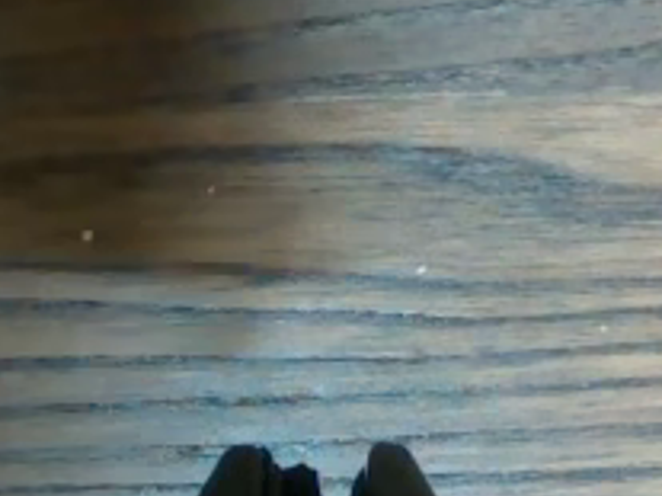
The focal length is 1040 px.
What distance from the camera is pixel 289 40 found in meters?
0.110

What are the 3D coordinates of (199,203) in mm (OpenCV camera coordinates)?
(-15, -5, 115)

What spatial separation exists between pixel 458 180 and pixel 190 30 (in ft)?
0.113

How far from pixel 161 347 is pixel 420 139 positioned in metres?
0.038

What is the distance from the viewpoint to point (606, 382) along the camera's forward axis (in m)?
0.129

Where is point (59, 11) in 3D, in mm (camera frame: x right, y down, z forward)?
(-28, -25, 106)

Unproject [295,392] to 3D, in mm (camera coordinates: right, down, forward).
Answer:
(-4, 17, 124)

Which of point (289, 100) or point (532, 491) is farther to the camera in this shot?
point (532, 491)

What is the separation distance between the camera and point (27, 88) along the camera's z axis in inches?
4.26

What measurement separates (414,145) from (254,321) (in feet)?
0.089

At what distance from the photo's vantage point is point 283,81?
111 mm

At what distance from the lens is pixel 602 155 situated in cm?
11.8

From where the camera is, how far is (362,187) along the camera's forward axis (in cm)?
11.6

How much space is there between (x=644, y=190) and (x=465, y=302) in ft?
0.080

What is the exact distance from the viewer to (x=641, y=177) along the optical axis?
0.120 metres

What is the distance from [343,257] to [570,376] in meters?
0.032

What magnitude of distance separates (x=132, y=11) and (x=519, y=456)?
70mm

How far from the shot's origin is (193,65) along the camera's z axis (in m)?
0.110

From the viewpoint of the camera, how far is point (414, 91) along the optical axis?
11.3cm
